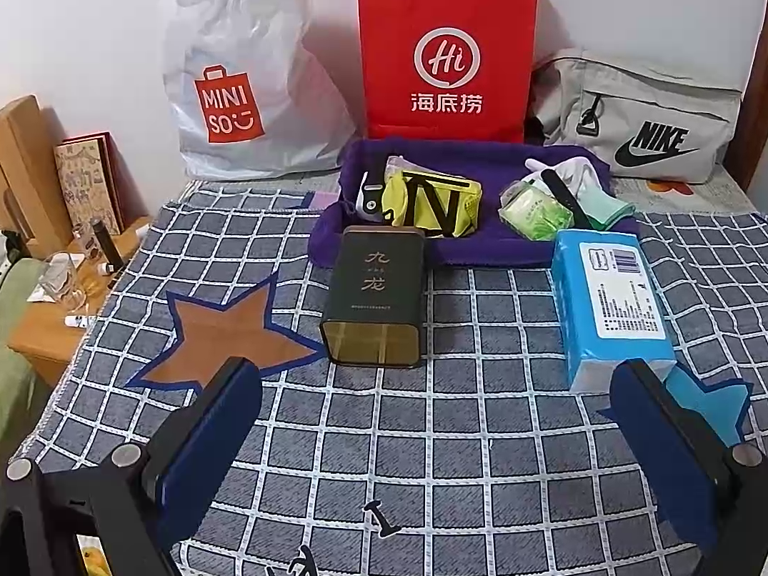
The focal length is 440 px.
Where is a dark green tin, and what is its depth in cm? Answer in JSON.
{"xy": [376, 297], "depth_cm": 34.9}
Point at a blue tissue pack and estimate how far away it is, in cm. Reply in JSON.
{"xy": [611, 304], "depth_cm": 35.5}
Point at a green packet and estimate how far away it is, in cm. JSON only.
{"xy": [533, 215], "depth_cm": 48.7}
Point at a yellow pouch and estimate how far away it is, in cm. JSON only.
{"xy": [436, 204], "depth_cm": 48.8}
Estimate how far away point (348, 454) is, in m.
0.302
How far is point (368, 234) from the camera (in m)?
0.410
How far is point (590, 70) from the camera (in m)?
0.560
